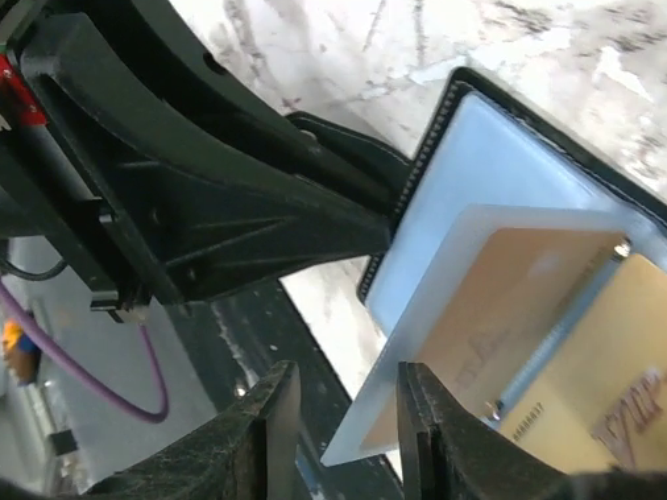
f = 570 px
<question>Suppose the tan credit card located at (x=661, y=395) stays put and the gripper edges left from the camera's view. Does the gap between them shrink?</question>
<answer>no</answer>
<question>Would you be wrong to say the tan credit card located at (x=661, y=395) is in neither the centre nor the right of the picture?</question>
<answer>yes</answer>
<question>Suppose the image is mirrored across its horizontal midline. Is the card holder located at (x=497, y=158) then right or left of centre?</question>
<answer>right</answer>
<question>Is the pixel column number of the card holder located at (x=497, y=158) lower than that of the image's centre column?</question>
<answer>no</answer>
